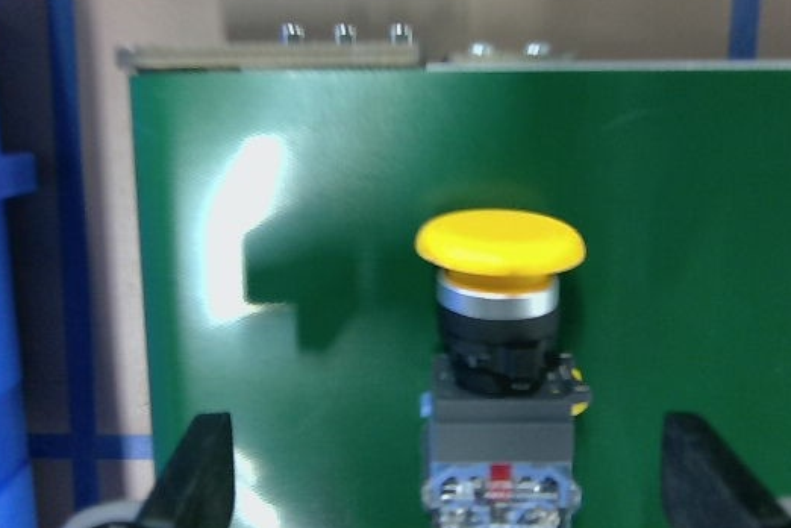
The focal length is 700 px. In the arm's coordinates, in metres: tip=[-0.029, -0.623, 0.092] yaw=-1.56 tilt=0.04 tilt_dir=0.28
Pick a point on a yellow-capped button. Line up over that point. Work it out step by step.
Yellow-capped button: pixel (494, 243)
Spot straight below the gripper: (450, 402)
Error right in the picture ≈ 0.012 m
Error up in the picture ≈ 0.039 m
Picture right, in the arm's axes = (cos(yaw), sin(yaw)) = (cos(-1.56), sin(-1.56)) = (0.011, -1.000)
Picture up, in the arm's axes = (-sin(yaw), cos(yaw)) = (1.000, 0.011)
Move = error right × picture right + error up × picture up = 0.012 × (0.011, -1.000) + 0.039 × (1.000, 0.011) = (0.039, -0.012) m
Target = tip + move = (-0.029, -0.623) + (0.039, -0.012) = (0.010, -0.635) m
Length of the move = √(0.039² + (-0.012)²) = 0.041 m
Lined up before moving (within 0.02 m)? 0.041 ≥ 0.02, so no
